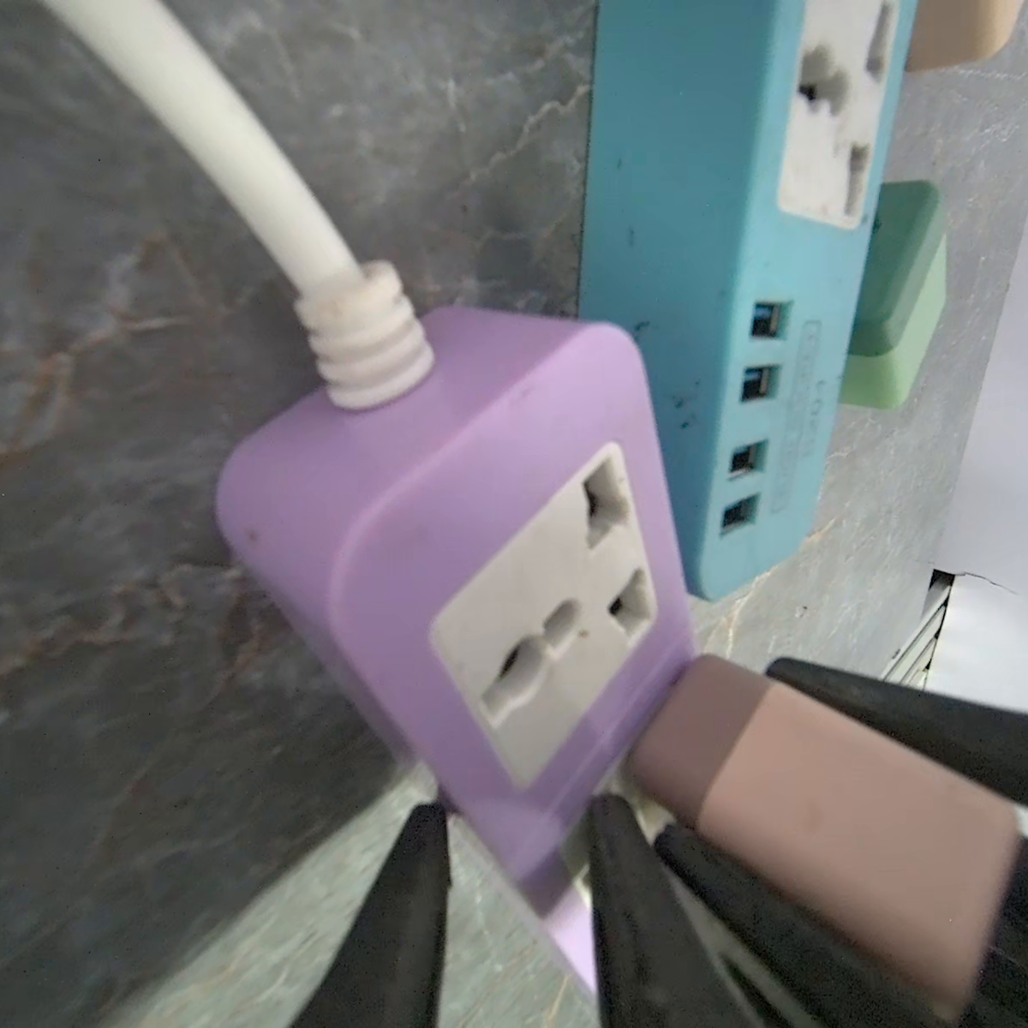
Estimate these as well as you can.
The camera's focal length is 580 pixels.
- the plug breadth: 2.5 cm
